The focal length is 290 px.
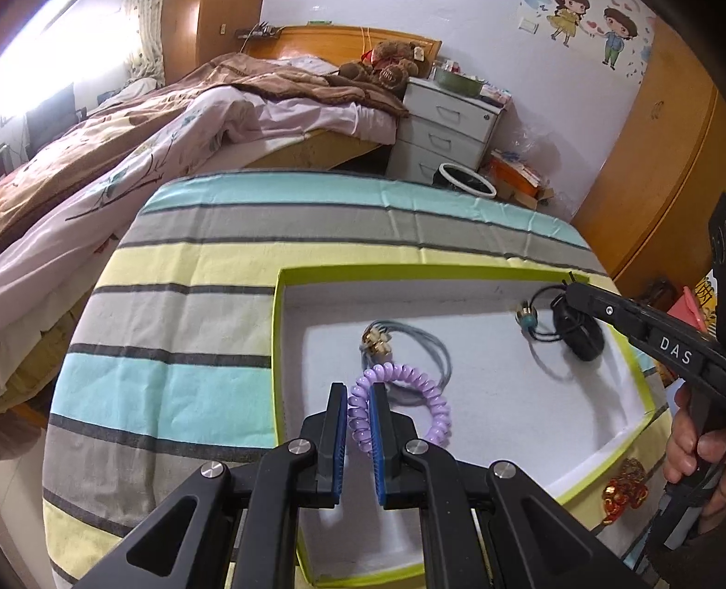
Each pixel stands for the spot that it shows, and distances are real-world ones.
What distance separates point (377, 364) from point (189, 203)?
231mm

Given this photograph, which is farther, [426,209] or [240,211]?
[426,209]

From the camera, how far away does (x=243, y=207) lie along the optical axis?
23.2 centimetres

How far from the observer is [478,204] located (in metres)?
0.31

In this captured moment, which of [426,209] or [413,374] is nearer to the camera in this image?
[413,374]

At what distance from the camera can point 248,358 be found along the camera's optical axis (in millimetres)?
144

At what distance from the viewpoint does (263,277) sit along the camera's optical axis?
185mm

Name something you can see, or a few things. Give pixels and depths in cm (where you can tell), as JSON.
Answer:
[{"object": "grey tie", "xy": [428, 346]}, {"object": "teal bead", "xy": [528, 320], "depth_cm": 18.7}, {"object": "purple coil", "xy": [424, 392], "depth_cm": 14.0}, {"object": "red charm", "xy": [625, 491]}, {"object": "tray", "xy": [276, 364], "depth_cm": 11.9}, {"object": "striped counter", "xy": [178, 318], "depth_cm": 15.0}]

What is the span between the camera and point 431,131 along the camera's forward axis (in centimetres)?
105.1

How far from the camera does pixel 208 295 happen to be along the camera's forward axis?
16.7 centimetres

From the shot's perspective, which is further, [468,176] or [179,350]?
[468,176]

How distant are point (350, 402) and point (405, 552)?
3.20 inches

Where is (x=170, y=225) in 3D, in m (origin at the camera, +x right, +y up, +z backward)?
(-0.169, 0.064, -0.204)

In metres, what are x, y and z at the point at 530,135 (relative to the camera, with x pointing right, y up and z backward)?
(0.881, 0.865, -1.141)

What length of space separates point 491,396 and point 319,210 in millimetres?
202

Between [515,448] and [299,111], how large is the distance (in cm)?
90.1

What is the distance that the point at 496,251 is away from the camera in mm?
258

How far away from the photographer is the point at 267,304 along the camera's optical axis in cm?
17.1
